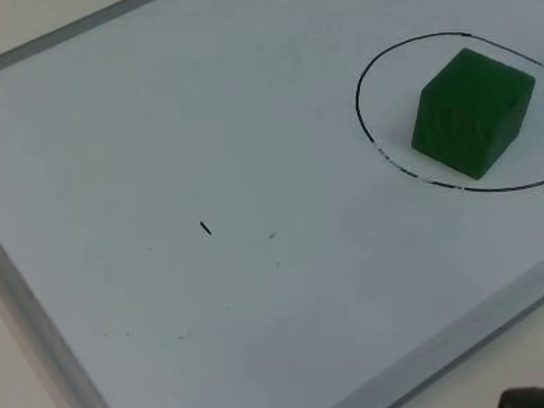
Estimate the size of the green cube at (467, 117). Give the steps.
Real span ≈ 6.8 cm
Endpoints: (447, 165), (493, 60)
Span in pixels = √((493 - 447)² + (165 - 60)²) = 115 px
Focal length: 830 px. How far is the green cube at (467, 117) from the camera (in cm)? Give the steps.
Depth = focal length · real span / span in pixels = 830 · 6.8 / 115 = 49.1 cm
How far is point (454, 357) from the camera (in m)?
0.435
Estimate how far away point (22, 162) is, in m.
0.553
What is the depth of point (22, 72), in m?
0.617
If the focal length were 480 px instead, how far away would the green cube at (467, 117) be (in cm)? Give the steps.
Depth = focal length · real span / span in pixels = 480 · 6.8 / 115 = 28.4 cm
